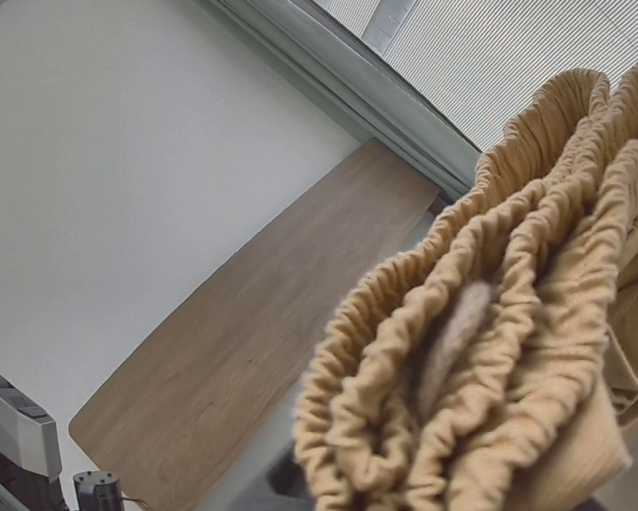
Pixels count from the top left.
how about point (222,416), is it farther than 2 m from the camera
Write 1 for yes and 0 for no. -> 0
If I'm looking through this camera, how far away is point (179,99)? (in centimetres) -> About 125.7 cm from the camera.
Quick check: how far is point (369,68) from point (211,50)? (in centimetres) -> I'd say 81.1 cm.
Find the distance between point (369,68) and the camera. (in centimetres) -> The depth is 113.3 cm.
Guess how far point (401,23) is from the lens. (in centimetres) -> 103.5 cm.
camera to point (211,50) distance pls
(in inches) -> It's 54.7 in away.
